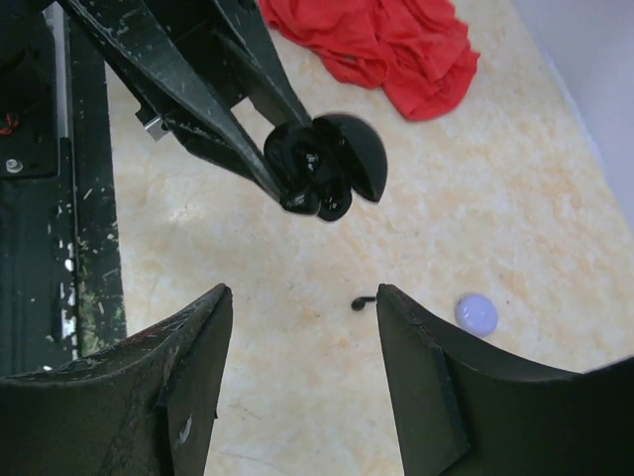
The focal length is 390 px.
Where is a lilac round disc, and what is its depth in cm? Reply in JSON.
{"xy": [476, 314], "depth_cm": 44.1}
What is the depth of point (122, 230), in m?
0.398
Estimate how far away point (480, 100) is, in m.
0.603
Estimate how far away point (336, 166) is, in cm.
16.4
